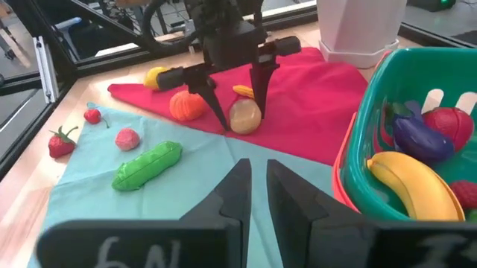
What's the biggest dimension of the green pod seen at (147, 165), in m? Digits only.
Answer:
0.09
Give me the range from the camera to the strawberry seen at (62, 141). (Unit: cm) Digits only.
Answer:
36
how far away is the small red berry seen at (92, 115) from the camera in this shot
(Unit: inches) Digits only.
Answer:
16
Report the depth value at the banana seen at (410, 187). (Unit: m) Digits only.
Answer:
0.20
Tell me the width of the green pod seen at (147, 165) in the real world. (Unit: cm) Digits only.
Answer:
3
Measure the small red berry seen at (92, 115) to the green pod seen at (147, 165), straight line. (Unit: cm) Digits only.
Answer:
20
